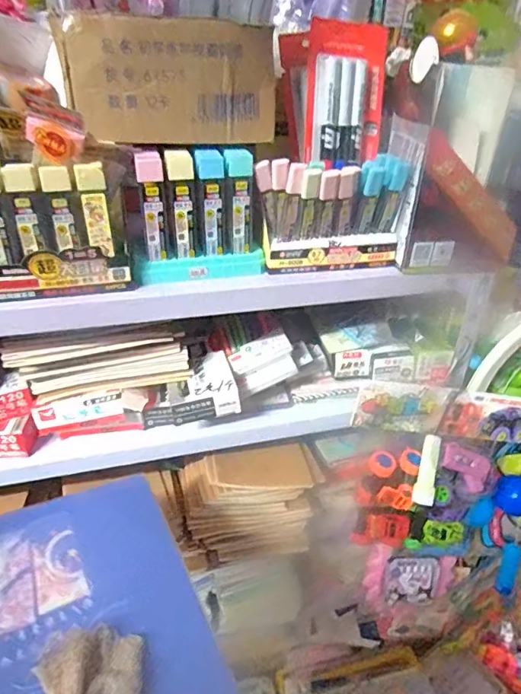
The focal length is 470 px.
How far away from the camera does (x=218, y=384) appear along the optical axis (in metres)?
0.583

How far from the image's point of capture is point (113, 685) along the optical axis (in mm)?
392

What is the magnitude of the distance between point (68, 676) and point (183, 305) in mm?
352

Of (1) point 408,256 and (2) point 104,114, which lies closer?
(2) point 104,114

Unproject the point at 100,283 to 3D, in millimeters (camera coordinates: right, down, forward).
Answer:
(-162, -65, 479)

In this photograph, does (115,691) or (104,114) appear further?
(104,114)

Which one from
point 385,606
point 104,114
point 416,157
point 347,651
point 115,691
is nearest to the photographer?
point 115,691

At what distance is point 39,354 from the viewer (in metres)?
0.521

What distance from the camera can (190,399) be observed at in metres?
0.563

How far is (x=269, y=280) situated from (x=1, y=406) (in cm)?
34.2

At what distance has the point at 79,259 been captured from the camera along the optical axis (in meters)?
0.455

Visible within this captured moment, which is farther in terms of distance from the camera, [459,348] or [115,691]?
[459,348]

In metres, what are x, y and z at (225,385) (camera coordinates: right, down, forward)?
(-0.042, 0.047, 0.574)

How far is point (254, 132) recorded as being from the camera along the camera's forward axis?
18.99 inches

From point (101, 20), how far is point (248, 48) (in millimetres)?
128

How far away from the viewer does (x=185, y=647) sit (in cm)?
46.5

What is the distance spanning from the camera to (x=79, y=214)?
1.467 ft

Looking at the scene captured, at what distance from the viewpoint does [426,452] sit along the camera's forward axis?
0.643m

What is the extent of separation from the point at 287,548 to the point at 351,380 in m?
0.293

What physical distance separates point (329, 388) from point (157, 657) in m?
0.374

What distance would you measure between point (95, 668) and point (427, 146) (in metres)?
0.570

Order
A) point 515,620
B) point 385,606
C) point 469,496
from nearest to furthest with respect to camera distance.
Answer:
point 469,496 → point 385,606 → point 515,620

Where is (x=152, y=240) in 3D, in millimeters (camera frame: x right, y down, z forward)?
(-111, -110, 485)
